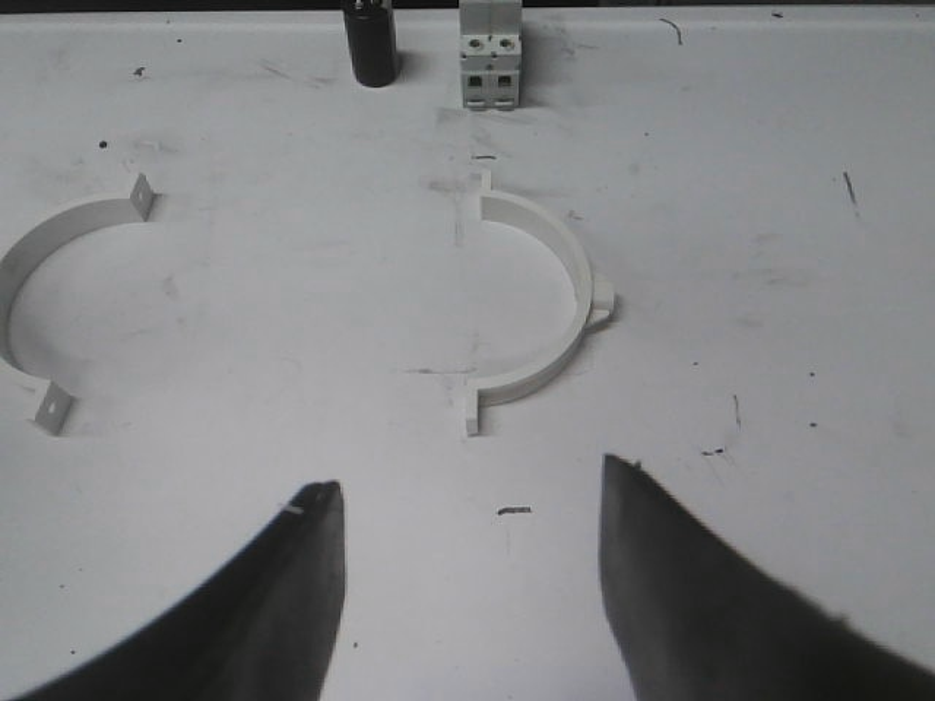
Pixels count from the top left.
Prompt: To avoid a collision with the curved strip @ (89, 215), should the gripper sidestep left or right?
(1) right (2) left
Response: 1

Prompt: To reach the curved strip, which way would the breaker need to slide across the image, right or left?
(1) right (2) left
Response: 2

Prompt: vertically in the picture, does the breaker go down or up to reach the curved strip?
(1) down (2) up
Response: 1

